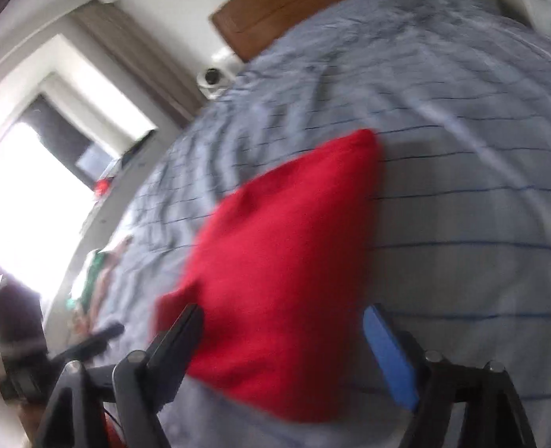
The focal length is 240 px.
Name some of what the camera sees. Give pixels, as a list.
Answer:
- bright window [23, 176]

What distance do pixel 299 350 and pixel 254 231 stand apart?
0.349 ft

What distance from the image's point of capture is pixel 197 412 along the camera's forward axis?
0.492ft

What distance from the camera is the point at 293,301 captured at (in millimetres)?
139

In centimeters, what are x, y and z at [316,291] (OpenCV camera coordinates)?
(2.5, 4.1, 14.2)

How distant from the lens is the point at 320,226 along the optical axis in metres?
0.165

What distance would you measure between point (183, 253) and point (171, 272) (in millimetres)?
32

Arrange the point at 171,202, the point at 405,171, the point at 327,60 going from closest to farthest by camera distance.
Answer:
1. the point at 405,171
2. the point at 171,202
3. the point at 327,60

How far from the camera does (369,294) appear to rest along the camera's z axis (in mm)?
143

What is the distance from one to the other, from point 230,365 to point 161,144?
223.2 centimetres

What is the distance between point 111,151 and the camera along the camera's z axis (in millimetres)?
2173

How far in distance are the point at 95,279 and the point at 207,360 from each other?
0.605 m

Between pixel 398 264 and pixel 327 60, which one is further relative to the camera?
pixel 327 60

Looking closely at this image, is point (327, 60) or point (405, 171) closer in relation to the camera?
point (405, 171)

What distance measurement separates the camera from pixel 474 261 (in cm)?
11.1

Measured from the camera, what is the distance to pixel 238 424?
0.419ft

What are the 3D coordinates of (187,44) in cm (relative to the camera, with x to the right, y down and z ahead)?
(-76.4, -157.0, 159.3)

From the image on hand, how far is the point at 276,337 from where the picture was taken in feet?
0.441
